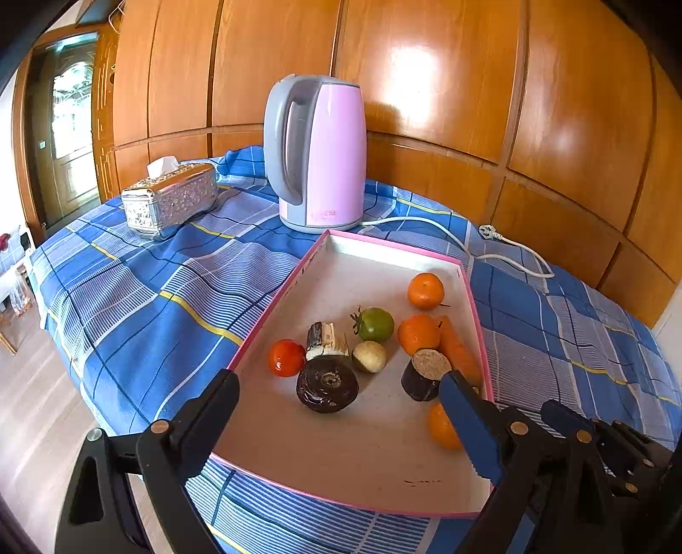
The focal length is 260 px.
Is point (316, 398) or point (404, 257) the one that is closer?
point (316, 398)

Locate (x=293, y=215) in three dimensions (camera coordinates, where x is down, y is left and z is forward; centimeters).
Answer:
(-12.4, 6.8, 38.2)

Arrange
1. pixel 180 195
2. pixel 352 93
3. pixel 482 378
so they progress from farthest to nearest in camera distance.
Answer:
pixel 180 195
pixel 352 93
pixel 482 378

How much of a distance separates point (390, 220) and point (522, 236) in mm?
319

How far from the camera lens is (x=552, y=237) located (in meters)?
0.43

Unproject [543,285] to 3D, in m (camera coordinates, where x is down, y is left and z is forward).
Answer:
(-0.020, -0.371, 0.367)

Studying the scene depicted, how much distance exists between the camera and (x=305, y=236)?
391 mm

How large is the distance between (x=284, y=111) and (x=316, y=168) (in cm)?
10.0

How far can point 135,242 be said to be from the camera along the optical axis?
0.36 metres

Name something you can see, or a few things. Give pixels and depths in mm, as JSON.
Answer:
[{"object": "red tomato", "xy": [287, 357], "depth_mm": 186}, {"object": "small pale round fruit", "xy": [370, 356], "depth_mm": 197}, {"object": "pink kettle", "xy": [318, 154], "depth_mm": 319}, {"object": "silver tissue box", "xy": [171, 198], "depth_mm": 353}, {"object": "green tomato", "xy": [375, 324], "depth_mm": 217}, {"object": "carrot", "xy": [458, 350], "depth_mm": 200}]

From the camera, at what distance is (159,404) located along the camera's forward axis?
157 mm

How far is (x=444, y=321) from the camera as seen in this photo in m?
0.24

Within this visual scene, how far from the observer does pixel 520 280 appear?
0.36m

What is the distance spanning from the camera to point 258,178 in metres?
0.61

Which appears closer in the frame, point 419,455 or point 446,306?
point 419,455

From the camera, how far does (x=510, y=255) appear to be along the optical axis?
420mm

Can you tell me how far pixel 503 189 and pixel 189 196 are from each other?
0.62 meters

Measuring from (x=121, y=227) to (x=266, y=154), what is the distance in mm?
394
